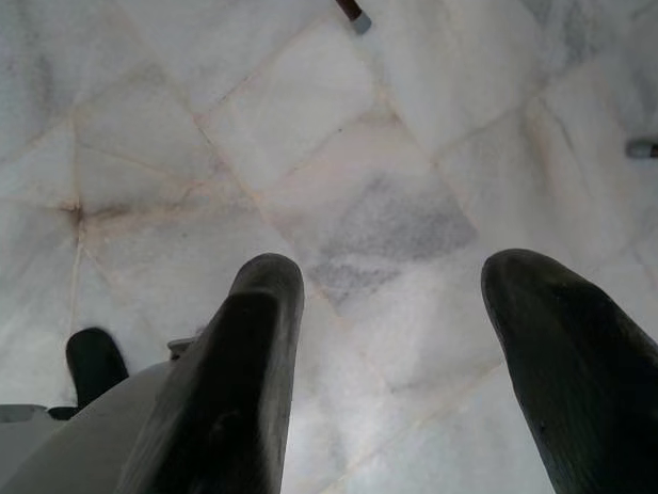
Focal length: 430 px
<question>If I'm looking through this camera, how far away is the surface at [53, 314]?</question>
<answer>It's roughly 0.634m from the lens.</answer>
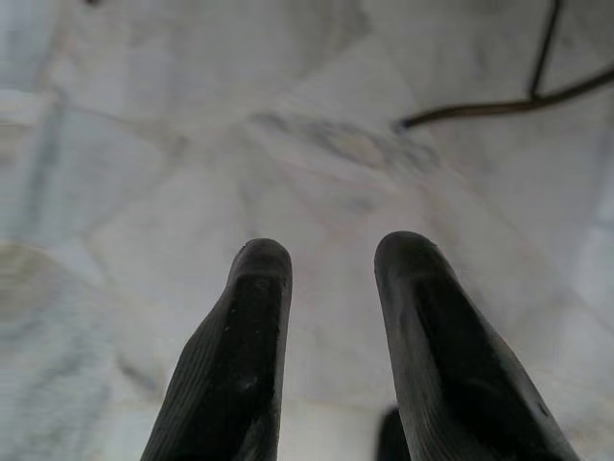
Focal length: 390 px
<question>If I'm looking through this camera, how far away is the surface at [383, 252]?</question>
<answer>It's roughly 0.103m from the lens.</answer>
